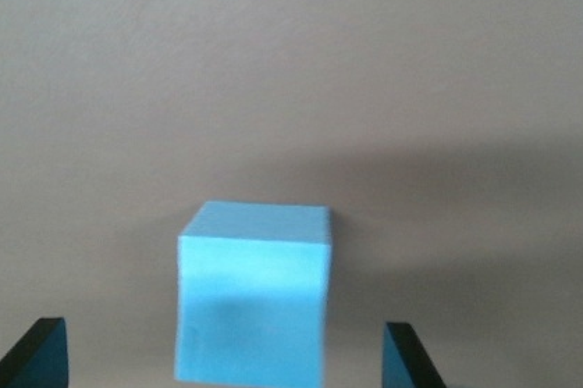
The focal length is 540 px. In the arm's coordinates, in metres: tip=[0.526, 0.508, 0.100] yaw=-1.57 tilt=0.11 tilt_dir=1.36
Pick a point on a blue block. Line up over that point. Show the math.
Blue block: at (253, 260)
Spot straight below the gripper: (246, 288)
Offset right in the image: about 0.003 m
Offset up in the image: about 0.010 m
Image right, in the arm's axes = (cos(yaw), sin(yaw)) = (cos(-1.57), sin(-1.57)) = (0.001, -1.000)
Image up, in the arm's axes = (-sin(yaw), cos(yaw)) = (1.000, 0.001)
Move = offset right * image right + offset up * image up = 0.003 * (0.001, -1.000) + 0.010 * (1.000, 0.001) = (0.010, -0.003) m
Target = tip + move = (0.526, 0.508) + (0.010, -0.003) = (0.536, 0.505) m
Length of the move = sqrt(0.010^2 + (-0.003)^2) = 0.010 m
Already lined up (within 0.02 m)? 0.010 < 0.02, so yes
